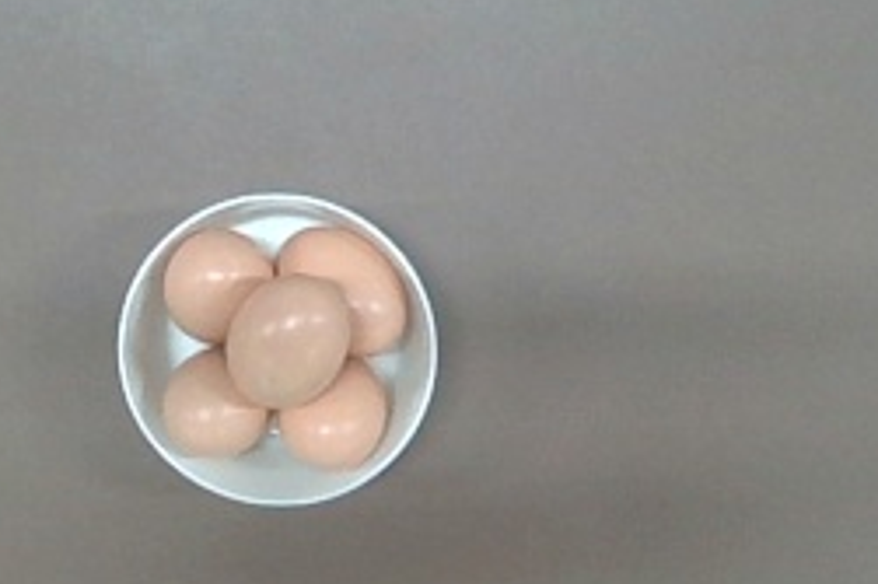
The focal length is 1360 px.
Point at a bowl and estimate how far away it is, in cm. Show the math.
Position in the image: (271, 477)
Edges: (120, 349), (435, 349)
Apparent size = 435 - 120 = 315 px
True size ~ 12.3 cm
Distance from the camera = focal length * true size / apparent size = 1360 * 12.3 / 315 = 53.1 cm
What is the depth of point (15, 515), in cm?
57.3
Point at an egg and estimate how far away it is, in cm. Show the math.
Position in the image: (285, 340)
Edges: (288, 278), (288, 407)
Apparent size = 407 - 278 = 129 px
True size ~ 4.9 cm
Distance from the camera = focal length * true size / apparent size = 1360 * 4.9 / 129 = 51.7 cm
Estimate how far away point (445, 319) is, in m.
0.555
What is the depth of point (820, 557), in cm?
57.0
